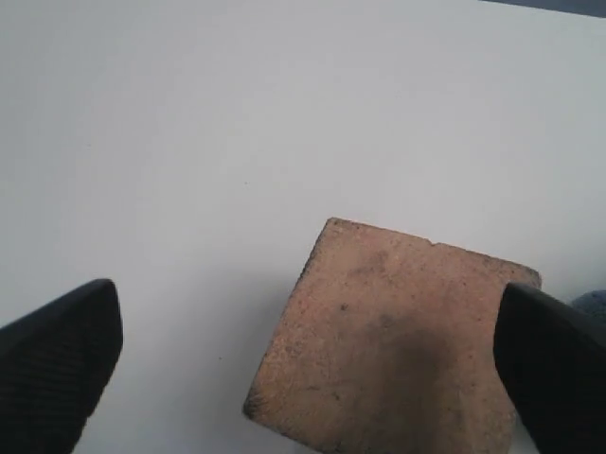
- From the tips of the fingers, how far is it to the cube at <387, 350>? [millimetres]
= 33
